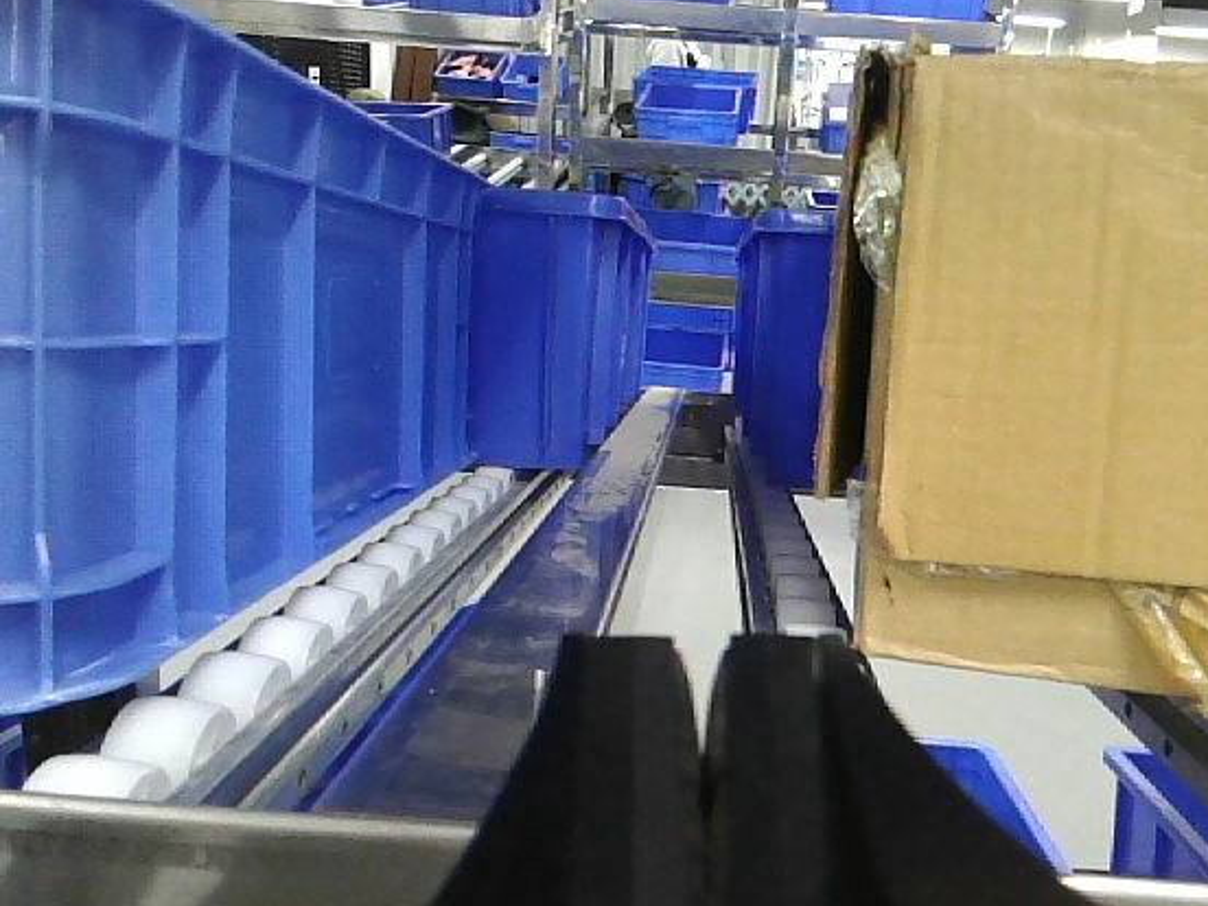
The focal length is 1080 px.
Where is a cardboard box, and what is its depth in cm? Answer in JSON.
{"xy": [1130, 322], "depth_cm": 30.9}
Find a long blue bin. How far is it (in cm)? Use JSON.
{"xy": [219, 346], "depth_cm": 29.4}
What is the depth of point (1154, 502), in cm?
32.1
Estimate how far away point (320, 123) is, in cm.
34.8
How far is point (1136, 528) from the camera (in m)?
0.322
